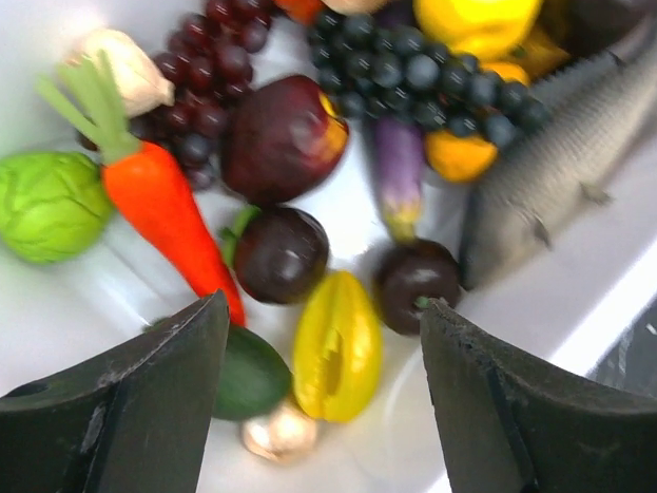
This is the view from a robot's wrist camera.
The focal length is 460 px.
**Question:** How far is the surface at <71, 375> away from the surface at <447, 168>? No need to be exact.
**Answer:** 10 in.

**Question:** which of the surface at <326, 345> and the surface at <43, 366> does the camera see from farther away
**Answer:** The surface at <326, 345>.

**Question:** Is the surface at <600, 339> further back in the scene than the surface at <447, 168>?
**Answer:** No.

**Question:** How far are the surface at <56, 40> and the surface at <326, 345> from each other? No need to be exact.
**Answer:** 9 in.

